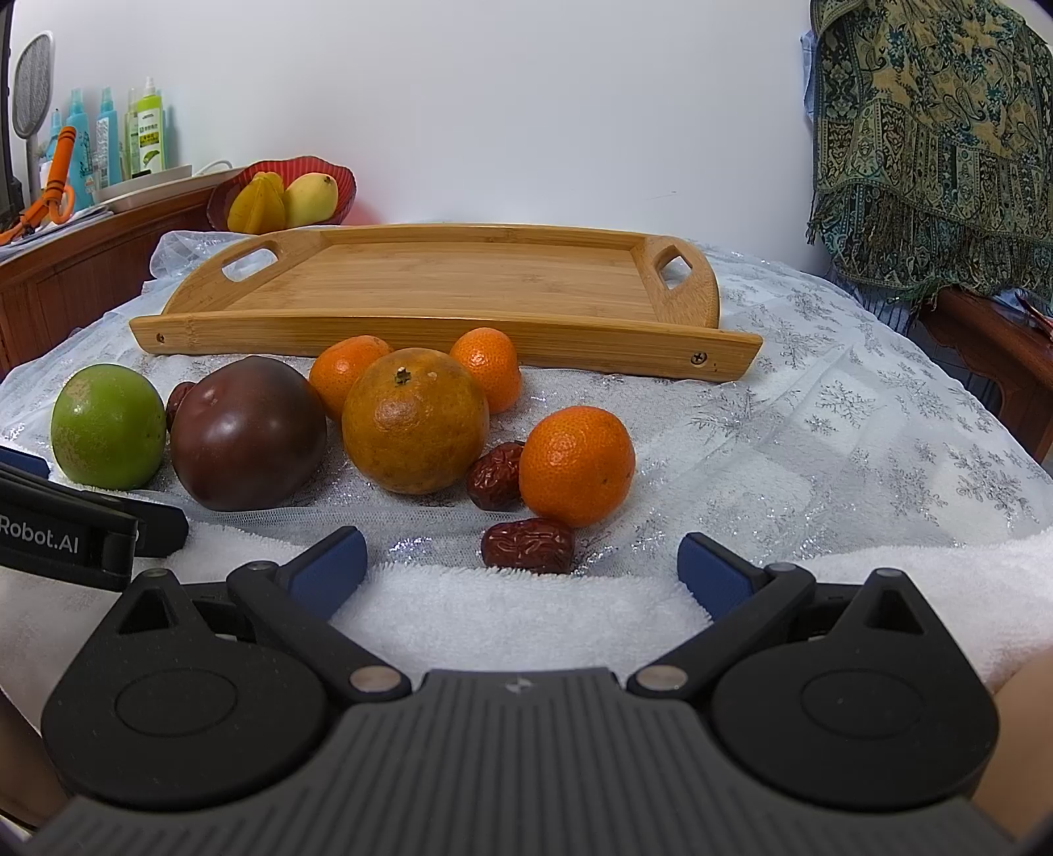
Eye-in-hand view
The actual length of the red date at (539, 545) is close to 28 millimeters.
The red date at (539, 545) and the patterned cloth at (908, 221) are 732 millimeters apart.
